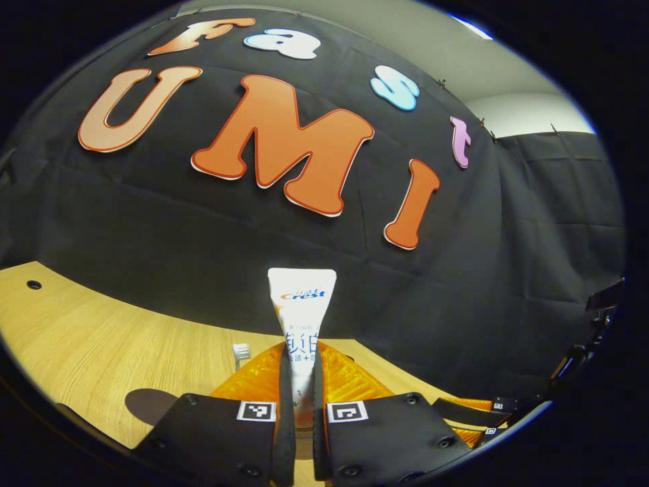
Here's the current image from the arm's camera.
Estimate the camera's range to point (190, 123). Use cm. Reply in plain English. Point (190, 123) sits 33.2 centimetres from the camera.
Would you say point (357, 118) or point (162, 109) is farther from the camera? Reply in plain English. Between point (357, 118) and point (162, 109), the greater distance from the camera belongs to point (357, 118).
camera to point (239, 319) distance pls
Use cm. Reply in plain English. In camera coordinates, point (239, 319) has a depth of 48.9 centimetres.
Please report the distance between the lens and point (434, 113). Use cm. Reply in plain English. Point (434, 113) appears at a camera distance of 62.3 centimetres.
